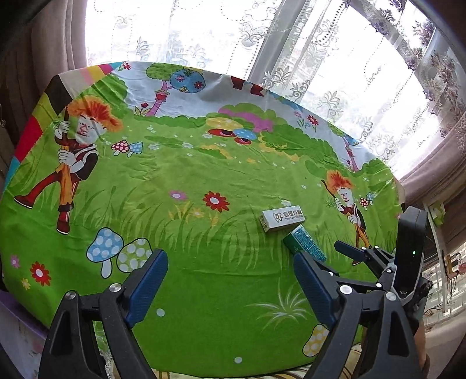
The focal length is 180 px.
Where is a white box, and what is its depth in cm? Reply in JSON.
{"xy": [282, 218], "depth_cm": 26.7}
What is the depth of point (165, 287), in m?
0.184
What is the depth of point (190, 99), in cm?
40.1
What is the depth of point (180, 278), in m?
0.196
